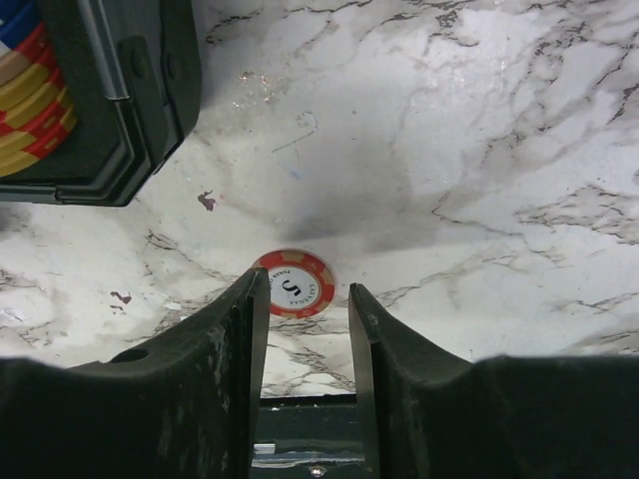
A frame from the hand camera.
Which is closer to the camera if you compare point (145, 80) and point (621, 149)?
point (145, 80)

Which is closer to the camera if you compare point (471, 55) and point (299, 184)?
point (471, 55)

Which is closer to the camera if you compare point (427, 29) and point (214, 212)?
point (427, 29)

